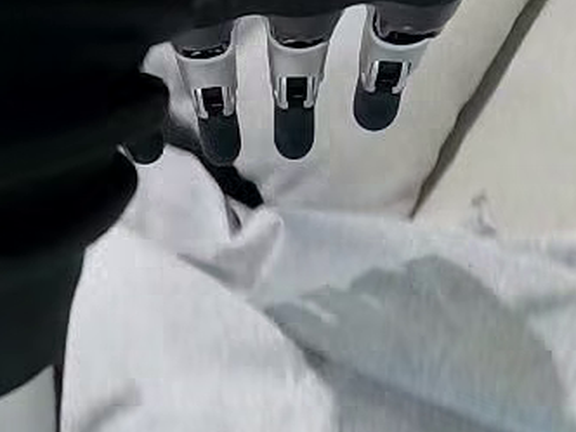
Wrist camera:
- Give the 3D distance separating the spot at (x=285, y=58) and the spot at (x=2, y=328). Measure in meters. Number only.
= 0.117
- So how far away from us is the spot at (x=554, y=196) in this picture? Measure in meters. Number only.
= 0.247
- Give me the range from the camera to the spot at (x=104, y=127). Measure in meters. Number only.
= 0.060
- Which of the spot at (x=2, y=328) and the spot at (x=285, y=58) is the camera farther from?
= spot at (x=285, y=58)
